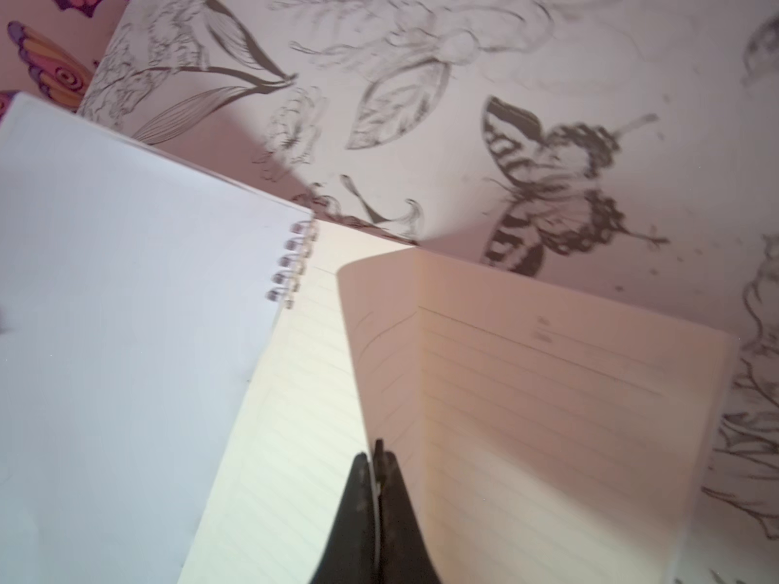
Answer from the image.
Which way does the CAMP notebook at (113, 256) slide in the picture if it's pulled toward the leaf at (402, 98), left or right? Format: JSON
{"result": "right"}
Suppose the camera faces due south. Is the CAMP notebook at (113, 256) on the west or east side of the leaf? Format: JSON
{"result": "east"}
